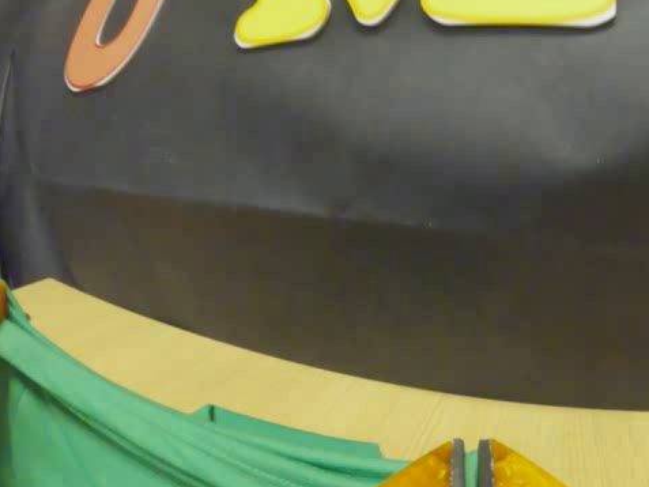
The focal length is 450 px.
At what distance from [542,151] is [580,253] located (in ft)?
0.28

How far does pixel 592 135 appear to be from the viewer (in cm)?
23.0

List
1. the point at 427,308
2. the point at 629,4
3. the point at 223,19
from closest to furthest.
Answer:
the point at 629,4 → the point at 427,308 → the point at 223,19

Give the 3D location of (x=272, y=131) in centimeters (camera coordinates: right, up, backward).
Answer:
(-5.0, 10.7, -36.6)

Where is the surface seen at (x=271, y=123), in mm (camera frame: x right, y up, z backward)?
(-52, 116, -366)

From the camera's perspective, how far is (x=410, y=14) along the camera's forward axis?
0.29 metres

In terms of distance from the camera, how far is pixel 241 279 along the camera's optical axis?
16.58 inches

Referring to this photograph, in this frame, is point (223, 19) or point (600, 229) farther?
point (223, 19)

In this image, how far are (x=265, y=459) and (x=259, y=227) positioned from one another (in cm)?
21.6

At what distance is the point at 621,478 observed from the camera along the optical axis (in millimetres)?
211

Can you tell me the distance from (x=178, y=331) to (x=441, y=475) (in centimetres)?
45.7

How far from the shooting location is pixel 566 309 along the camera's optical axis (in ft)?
0.90

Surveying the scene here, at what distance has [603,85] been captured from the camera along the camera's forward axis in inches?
8.66

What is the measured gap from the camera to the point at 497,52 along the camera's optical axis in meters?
0.26

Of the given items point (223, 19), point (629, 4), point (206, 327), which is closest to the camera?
point (629, 4)

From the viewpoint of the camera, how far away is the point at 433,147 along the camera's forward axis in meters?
0.29

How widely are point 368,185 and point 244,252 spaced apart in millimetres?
148

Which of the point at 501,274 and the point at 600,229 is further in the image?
the point at 501,274

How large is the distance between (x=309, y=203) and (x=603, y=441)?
1.062ft

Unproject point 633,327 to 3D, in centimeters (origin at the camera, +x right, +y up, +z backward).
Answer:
(21.9, -7.2, -25.2)

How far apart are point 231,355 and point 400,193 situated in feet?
0.91

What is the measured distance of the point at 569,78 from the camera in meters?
0.23

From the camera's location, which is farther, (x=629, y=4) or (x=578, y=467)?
(x=578, y=467)
